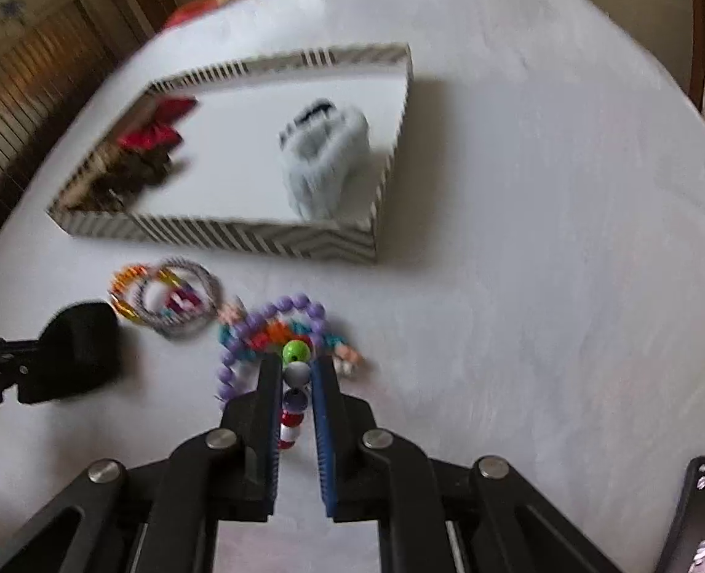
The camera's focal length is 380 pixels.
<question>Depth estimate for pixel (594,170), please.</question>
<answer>Pixel (594,170) appears at a camera distance of 23.9 centimeters.</answer>
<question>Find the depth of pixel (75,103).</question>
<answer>Looking through the camera, pixel (75,103) is about 53.5 centimeters away.</answer>
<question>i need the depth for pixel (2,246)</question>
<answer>Judging by eye, pixel (2,246) is 33.7 centimeters from the camera.</answer>
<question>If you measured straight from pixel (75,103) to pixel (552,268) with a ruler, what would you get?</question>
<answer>As the crow flies, pixel (75,103) to pixel (552,268) is 82.0 centimeters.</answer>
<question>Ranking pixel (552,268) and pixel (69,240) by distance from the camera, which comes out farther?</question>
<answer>Of pixel (552,268) and pixel (69,240), the one farther from the camera is pixel (69,240).</answer>
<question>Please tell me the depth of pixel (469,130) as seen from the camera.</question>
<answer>Relative to the camera, pixel (469,130) sits at a depth of 27.8 centimeters.</answer>
